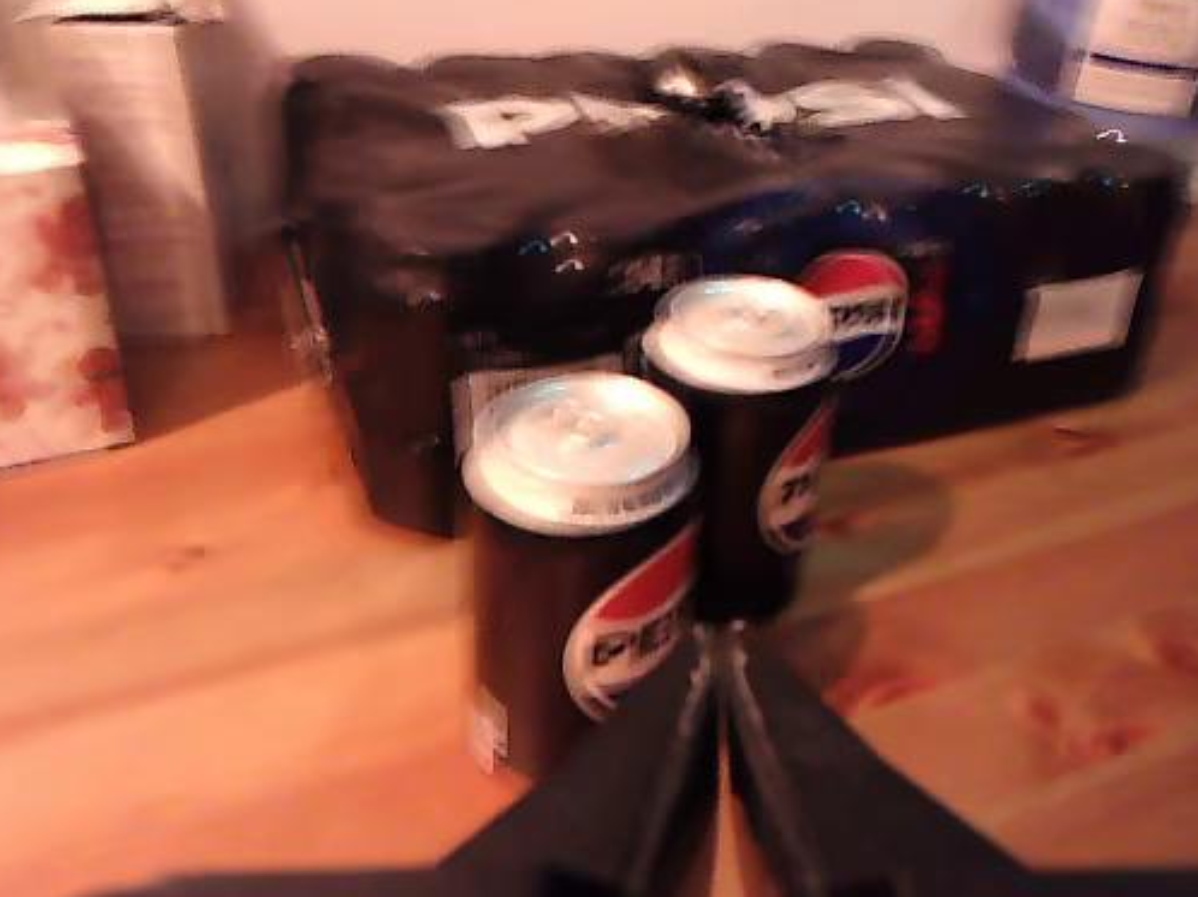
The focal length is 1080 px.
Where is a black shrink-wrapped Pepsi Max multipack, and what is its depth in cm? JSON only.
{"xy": [499, 215], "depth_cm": 40.0}
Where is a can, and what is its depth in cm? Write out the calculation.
Pixel: (578, 467)
Edge pixels: (471, 577), (695, 570)
Size in pixels = √((695 − 471)² + (577 − 570)²) = 224 px
Real size ≈ 6.1 cm
Depth = focal length × real size / size in pixels = 1080 × 6.1 / 224 = 29.4 cm
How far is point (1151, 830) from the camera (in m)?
0.34
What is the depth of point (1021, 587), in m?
0.43
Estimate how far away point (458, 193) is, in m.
0.41
